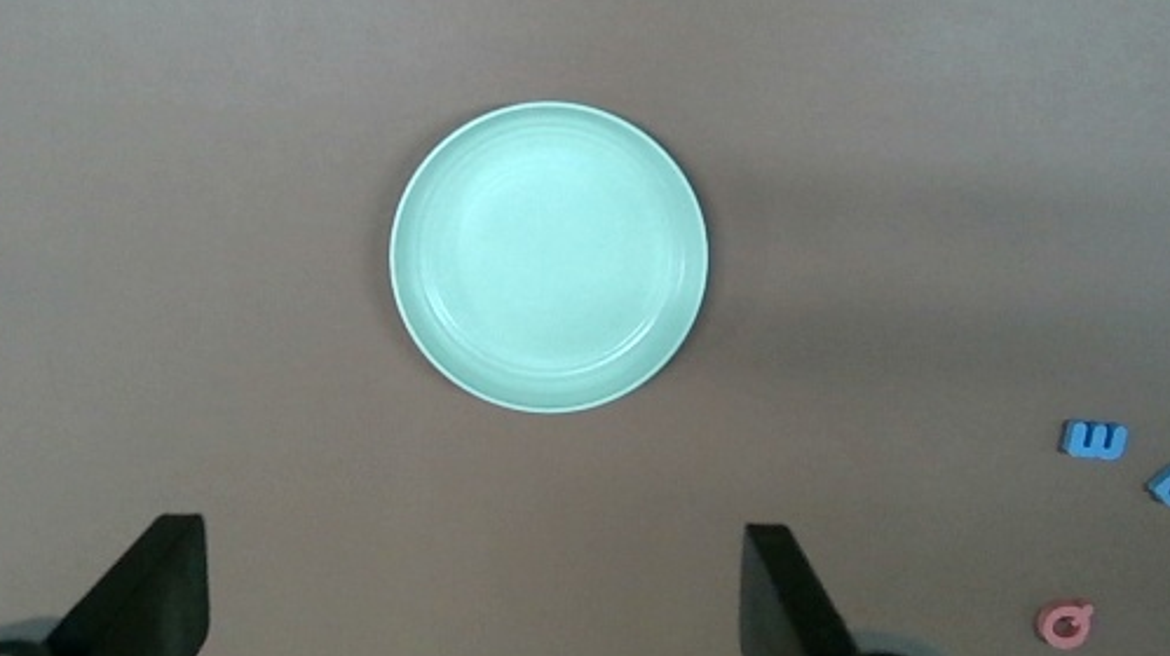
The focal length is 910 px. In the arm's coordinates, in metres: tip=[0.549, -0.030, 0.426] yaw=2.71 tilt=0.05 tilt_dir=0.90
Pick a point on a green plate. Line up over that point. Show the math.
Green plate: pixel (552, 254)
Where the gripper would land: (526, 231)
Gap right in the picture ≈ 0.016 m
Gap up in the picture ≈ -0.016 m
Picture right, in the arm's axes = (cos(yaw), sin(yaw)) = (cos(2.71), sin(2.71)) = (-0.908, 0.418)
Picture up, in the arm's axes = (-sin(yaw), cos(yaw)) = (-0.418, -0.908)
Move = gap right × picture right + gap up × picture up = 0.016 × (-0.908, 0.418) + (-0.016) × (-0.418, -0.908) = (-0.008, 0.021) m
New position = tip + move = (0.549, -0.030) + (-0.008, 0.021) = (0.541, -0.009) m
Distance to move = √((-0.008)² + 0.021²) = 0.022 m
Lined up before the move (within 0.02 m)? 0.022 ≥ 0.02, so no
